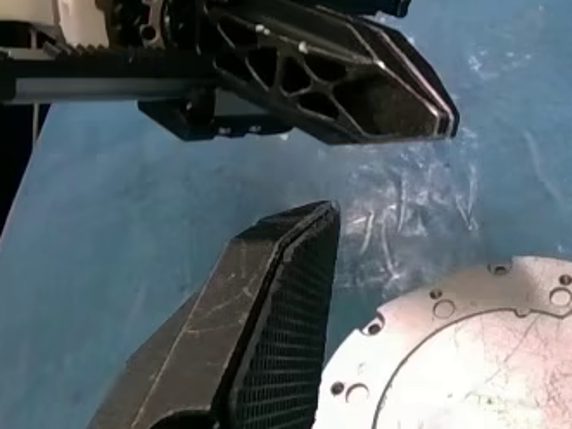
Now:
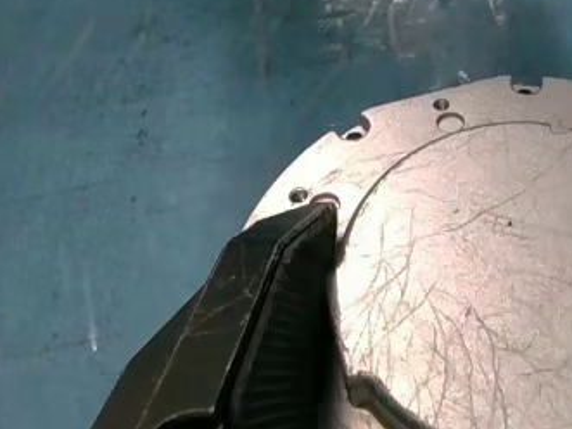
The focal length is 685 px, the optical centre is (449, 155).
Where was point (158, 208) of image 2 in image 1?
out of view
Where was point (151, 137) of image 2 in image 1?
hidden
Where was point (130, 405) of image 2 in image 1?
on the gripper
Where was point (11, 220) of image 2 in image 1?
out of view
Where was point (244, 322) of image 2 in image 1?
on the gripper
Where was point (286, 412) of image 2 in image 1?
on the gripper
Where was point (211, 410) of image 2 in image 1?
on the gripper
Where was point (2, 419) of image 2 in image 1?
out of view
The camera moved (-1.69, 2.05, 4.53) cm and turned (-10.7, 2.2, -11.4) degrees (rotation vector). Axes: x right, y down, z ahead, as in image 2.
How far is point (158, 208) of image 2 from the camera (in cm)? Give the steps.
Same point in image 1: out of view, so can't triangulate
Depth by eye ≈ 17.2 cm
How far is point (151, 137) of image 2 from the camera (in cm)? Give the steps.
Same point in image 1: hidden, so can't triangulate
Depth by eye ≈ 18.9 cm
